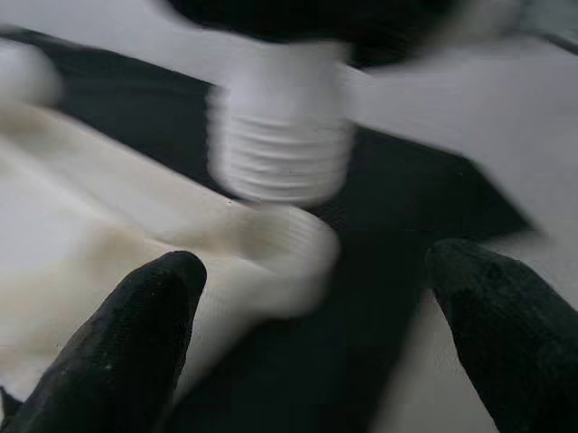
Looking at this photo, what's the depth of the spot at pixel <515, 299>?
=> 6.7 centimeters
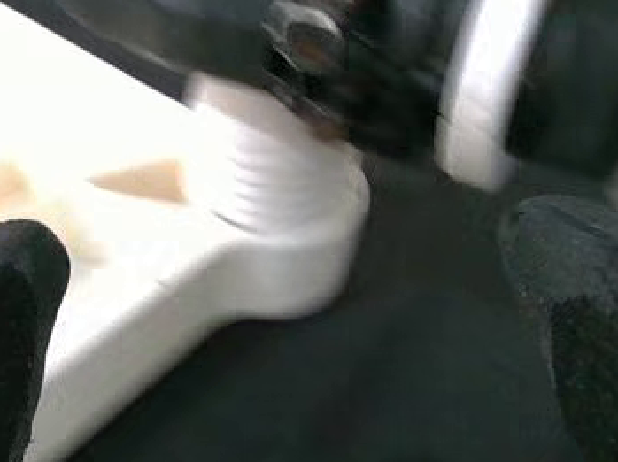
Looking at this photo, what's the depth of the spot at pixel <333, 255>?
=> 22.0 centimeters
